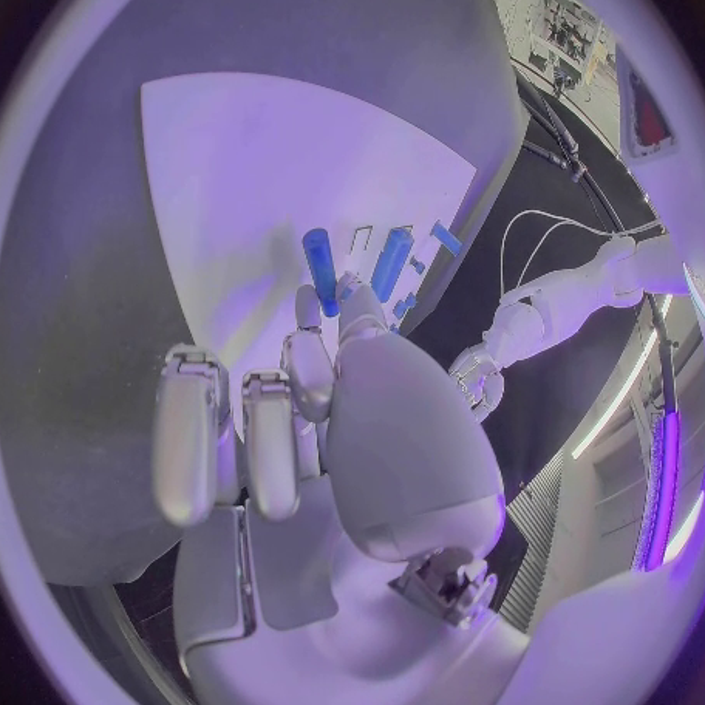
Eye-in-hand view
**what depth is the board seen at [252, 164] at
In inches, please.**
It's 2.8 in away.

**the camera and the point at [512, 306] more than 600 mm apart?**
No

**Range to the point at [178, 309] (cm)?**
The depth is 8.8 cm.

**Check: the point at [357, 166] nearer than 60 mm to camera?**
No

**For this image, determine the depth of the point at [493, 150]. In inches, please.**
The point at [493, 150] sits about 10.1 in away.

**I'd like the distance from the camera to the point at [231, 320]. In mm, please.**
It's about 117 mm away.

